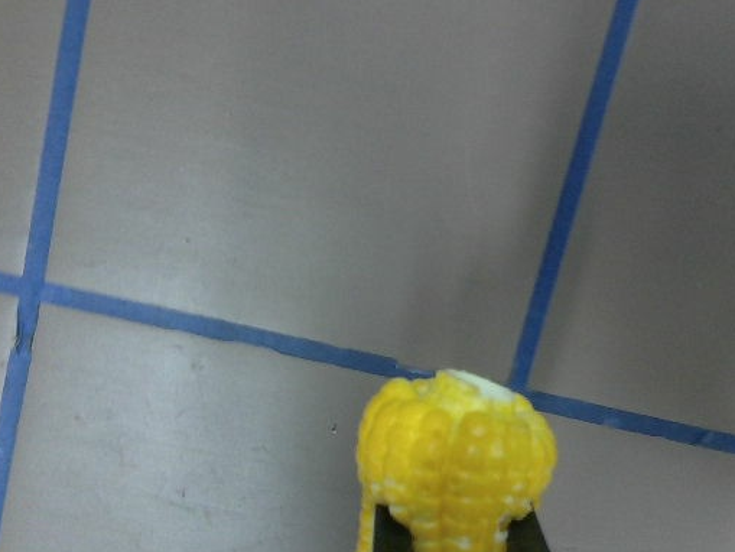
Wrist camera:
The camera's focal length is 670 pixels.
- Depth to pixel (321, 143), please. (in mm) Digits only.
= 355
- Does pixel (366, 431) lie farther from the camera than pixel (52, 263)? (yes/no)
= No.
- How far is pixel (182, 210) from pixel (673, 96)? (in mm) Digits only.
= 267
- depth from camera for pixel (182, 210)
(in mm) Digits only.
= 357
- is pixel (208, 400) further away than 200 mm from cam
(yes/no)
= Yes.
- How far does the camera sit from pixel (673, 96)? (in mm) Digits only.
= 355
- How far is pixel (702, 302) from where the picture was taken? (in mm) Digits only.
= 366
- How far is pixel (208, 400) from pixel (52, 263)? (in mm) Digits only.
= 108
